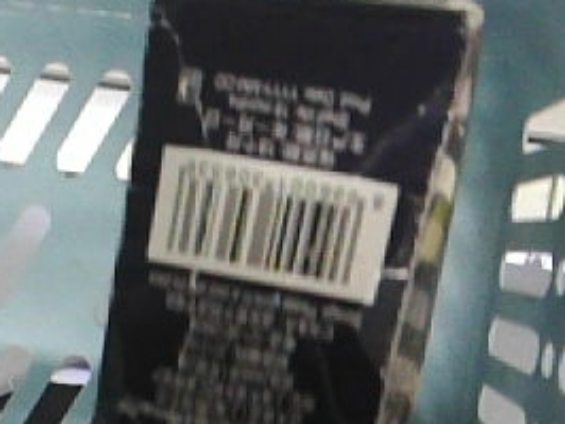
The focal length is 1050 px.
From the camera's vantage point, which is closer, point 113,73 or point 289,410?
point 289,410

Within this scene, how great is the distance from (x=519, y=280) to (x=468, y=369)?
0.117 feet

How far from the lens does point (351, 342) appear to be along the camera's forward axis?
0.14m

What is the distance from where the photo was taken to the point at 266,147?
0.14 metres

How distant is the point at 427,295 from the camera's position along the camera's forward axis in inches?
6.19

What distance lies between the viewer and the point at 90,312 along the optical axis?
11.88 inches

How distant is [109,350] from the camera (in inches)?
5.49

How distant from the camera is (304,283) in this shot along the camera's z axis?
13.6 cm

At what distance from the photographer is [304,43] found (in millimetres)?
139

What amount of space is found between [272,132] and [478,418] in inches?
6.26

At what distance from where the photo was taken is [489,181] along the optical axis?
0.28m

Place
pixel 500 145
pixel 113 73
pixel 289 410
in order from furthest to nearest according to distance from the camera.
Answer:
pixel 113 73
pixel 500 145
pixel 289 410

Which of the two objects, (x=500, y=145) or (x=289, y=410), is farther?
(x=500, y=145)

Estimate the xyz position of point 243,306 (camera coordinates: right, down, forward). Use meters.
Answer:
(-0.005, 0.012, 0.135)

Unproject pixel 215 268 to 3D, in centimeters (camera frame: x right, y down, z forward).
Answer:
(-0.9, 0.7, 13.6)

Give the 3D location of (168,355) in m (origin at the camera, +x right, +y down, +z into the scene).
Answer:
(-0.015, 0.019, 0.136)

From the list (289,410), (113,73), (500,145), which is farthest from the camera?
(113,73)

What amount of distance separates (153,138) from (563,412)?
0.11 meters

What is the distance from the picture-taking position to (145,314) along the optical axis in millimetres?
138

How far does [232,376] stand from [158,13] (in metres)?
0.05

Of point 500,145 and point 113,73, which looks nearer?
point 500,145
